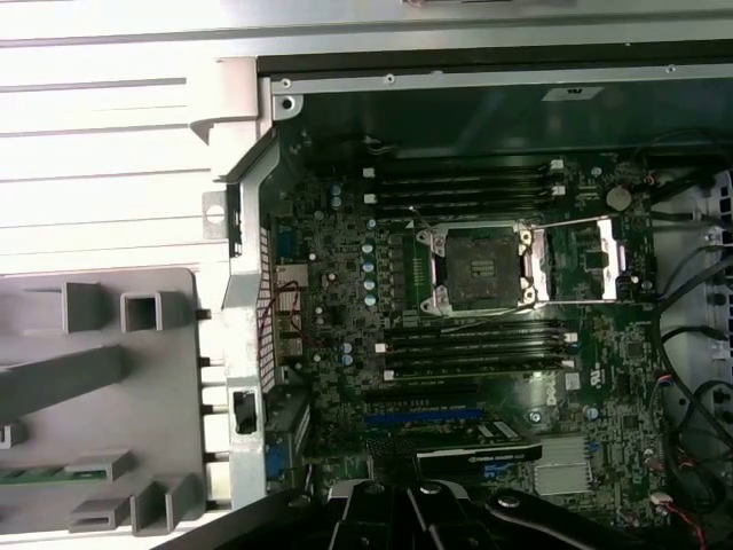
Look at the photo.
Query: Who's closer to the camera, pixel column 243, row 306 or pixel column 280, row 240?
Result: Pretty sure it's pixel column 243, row 306.
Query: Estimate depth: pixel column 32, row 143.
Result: Roughly 38.1 cm from the viewpoint.
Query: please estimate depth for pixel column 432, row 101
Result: Approximately 23.8 cm.
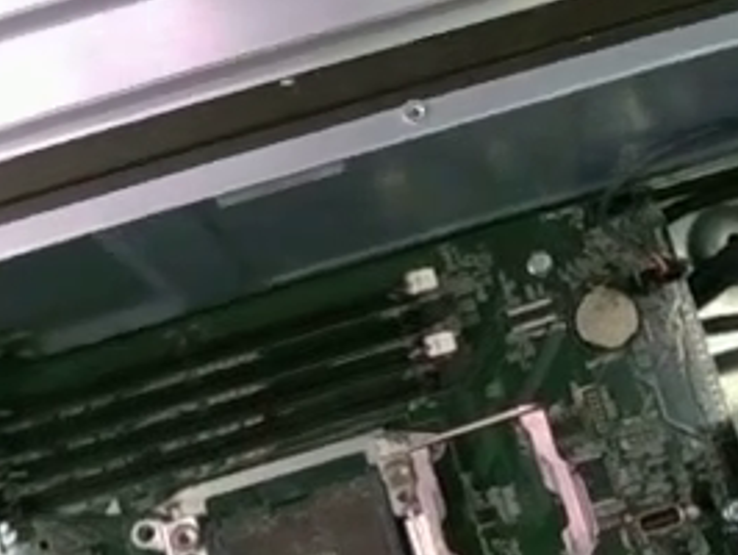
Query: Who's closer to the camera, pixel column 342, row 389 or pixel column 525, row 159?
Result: Pretty sure it's pixel column 525, row 159.
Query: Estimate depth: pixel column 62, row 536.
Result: Roughly 34.6 cm from the viewpoint.
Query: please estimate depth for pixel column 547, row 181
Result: Approximately 33.5 cm.
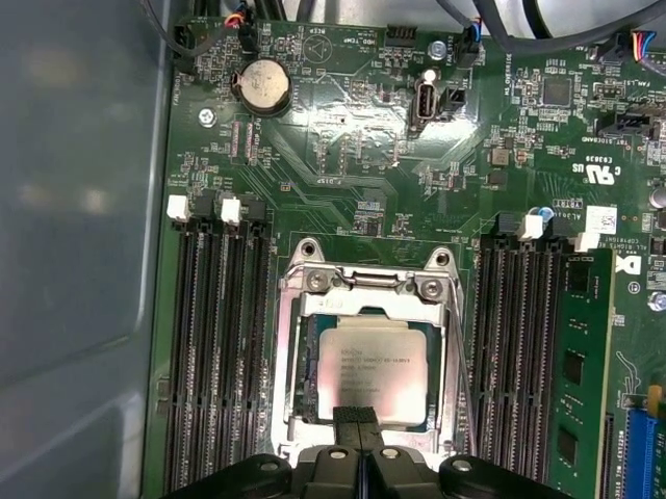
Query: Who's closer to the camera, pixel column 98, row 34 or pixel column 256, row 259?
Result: Pretty sure it's pixel column 98, row 34.
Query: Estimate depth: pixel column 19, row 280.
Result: Roughly 10.0 cm from the viewpoint.
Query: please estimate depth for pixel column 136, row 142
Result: Approximately 15.3 cm.
